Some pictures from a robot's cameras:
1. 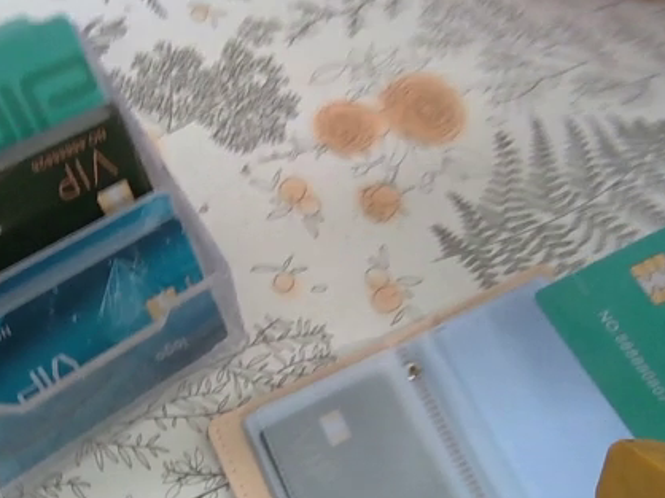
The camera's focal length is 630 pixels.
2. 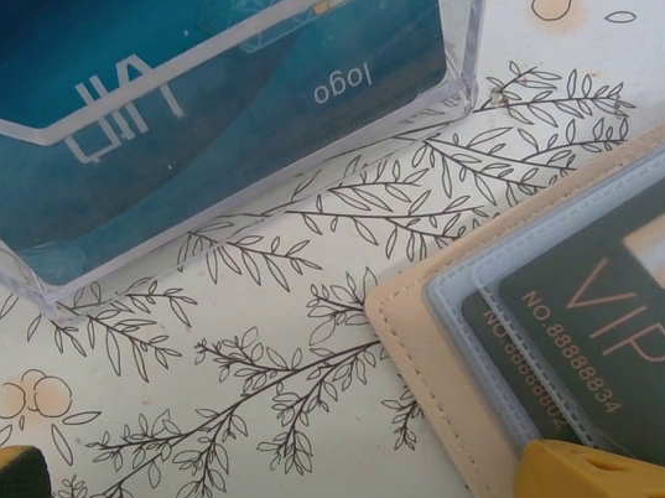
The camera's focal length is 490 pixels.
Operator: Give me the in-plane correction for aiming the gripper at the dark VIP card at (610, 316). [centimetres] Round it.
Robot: 6 cm to the right / 3 cm up
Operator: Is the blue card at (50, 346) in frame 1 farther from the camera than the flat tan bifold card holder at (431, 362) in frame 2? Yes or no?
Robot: Yes
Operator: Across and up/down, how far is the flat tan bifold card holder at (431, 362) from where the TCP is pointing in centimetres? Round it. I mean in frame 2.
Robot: 3 cm to the right / 1 cm up
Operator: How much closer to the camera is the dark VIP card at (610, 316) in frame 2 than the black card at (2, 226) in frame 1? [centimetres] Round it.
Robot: 10 cm
